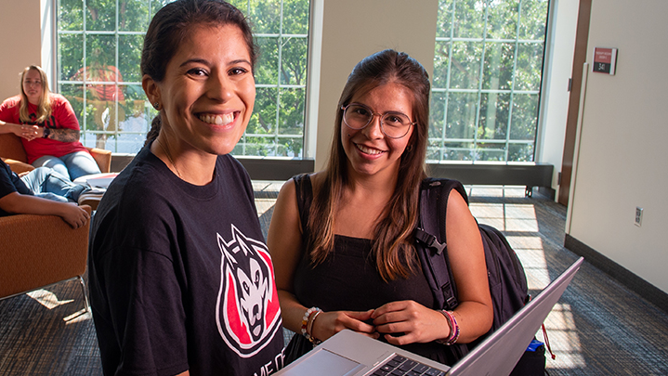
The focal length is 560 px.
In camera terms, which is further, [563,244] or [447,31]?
[447,31]

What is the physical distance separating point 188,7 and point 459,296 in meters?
1.03

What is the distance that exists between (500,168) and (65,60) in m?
5.58

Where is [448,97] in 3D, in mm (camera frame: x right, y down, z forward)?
(1500, -1183, 7405)

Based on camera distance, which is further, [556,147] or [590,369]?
[556,147]

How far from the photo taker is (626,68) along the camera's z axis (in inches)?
169

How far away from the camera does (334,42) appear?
6.24m

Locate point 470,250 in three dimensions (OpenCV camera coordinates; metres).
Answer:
(0.37, 0.17, 1.54)

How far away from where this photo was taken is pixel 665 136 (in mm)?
3808

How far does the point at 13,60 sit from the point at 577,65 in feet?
21.0

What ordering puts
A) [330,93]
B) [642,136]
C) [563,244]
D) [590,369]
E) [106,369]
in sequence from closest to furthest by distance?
[106,369]
[590,369]
[642,136]
[563,244]
[330,93]

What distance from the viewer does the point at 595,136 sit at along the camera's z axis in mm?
4705

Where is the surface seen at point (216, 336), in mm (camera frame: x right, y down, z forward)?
(-211, 265, 999)

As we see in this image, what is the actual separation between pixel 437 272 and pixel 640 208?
3221mm

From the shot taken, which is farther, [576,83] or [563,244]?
[576,83]

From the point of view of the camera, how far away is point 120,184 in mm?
931

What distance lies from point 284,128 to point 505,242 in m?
5.77

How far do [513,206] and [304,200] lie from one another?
5558 millimetres

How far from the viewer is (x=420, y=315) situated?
1.38 meters

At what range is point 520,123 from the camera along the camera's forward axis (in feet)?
24.8

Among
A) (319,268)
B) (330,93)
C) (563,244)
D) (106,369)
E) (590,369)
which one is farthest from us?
(330,93)

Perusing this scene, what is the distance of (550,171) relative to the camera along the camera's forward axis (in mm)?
7136

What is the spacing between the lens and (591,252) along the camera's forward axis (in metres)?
4.73
